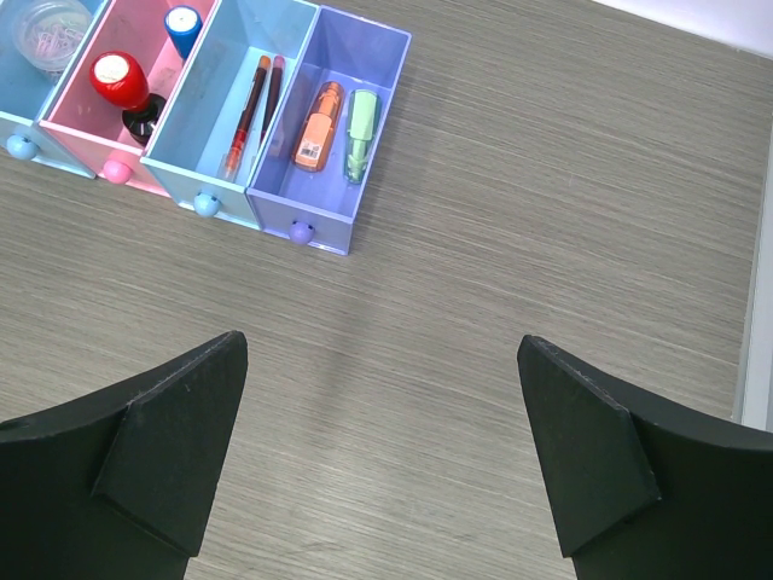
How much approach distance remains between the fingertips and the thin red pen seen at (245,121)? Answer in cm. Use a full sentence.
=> Looking down the gripper's axis, the fingertips are behind the thin red pen seen at (245,121) by 28.5cm.
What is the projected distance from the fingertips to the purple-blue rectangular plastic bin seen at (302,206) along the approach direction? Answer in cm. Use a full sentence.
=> The forward distance from the fingertips along the gripper's pointing direction to the purple-blue rectangular plastic bin seen at (302,206) is 16.4cm.
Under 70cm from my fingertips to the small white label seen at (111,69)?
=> yep
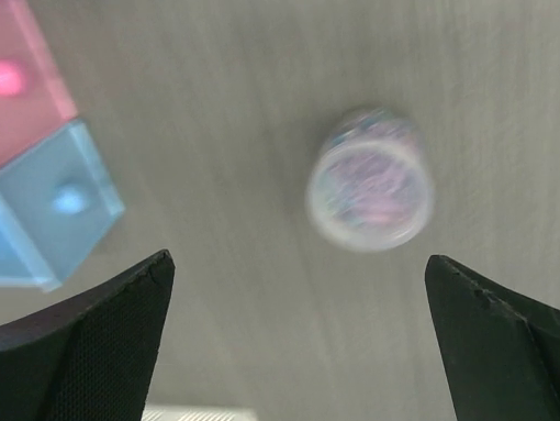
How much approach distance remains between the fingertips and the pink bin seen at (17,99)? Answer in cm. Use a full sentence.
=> Looking down the gripper's axis, the fingertips are behind the pink bin seen at (17,99) by 11.4cm.
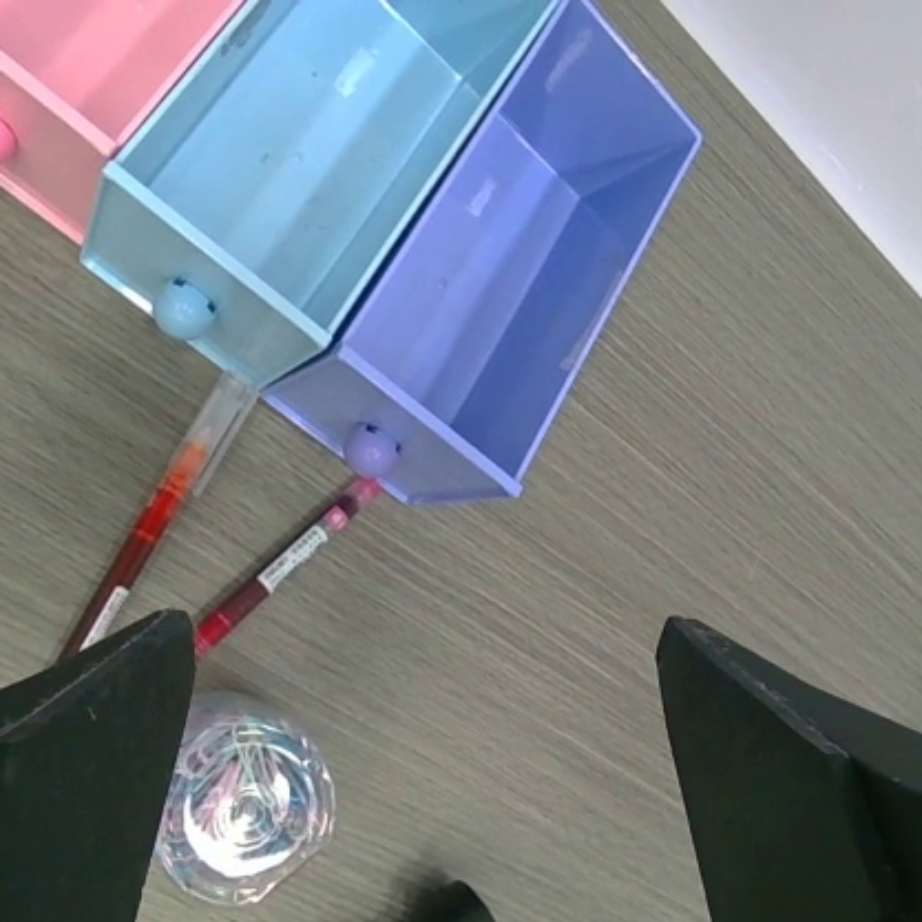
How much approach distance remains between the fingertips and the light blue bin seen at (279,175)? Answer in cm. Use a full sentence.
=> Looking down the gripper's axis, the fingertips are behind the light blue bin seen at (279,175) by 22.4cm.
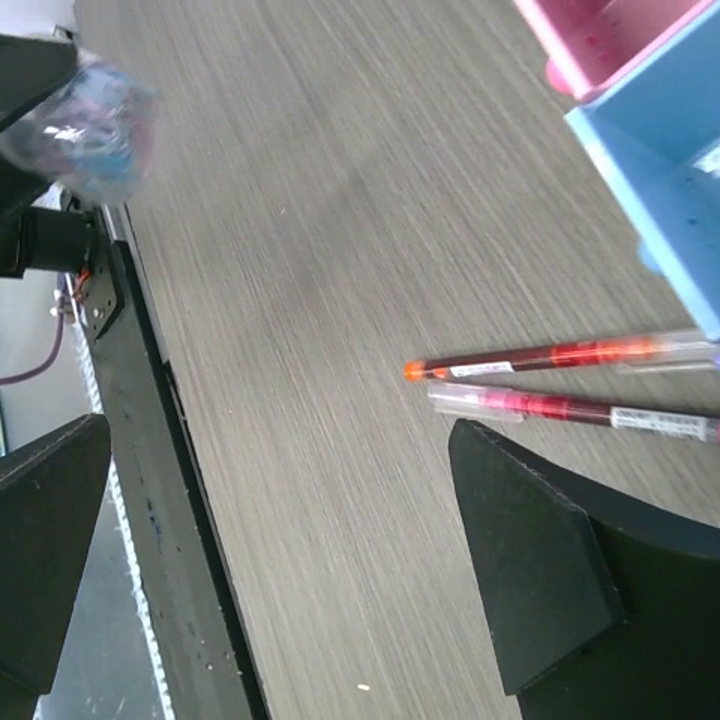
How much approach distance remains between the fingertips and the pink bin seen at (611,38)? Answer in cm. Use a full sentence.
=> Looking down the gripper's axis, the fingertips are behind the pink bin seen at (611,38) by 15.5cm.
